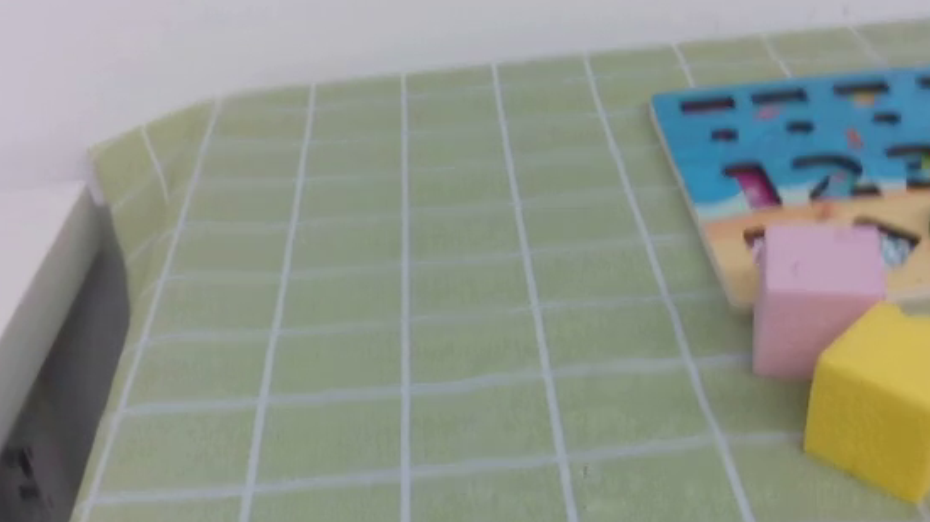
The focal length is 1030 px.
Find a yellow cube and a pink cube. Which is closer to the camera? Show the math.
Yellow cube: at (900, 386), depth ≈ 27.5 cm
Pink cube: at (822, 271), depth ≈ 32.0 cm
Compare the depths: 27.5 < 32.0
Answer: yellow cube
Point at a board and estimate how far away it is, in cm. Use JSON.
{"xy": [871, 147], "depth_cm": 45.0}
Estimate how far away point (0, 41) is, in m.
0.558
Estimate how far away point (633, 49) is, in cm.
57.5
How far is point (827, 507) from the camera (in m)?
0.292
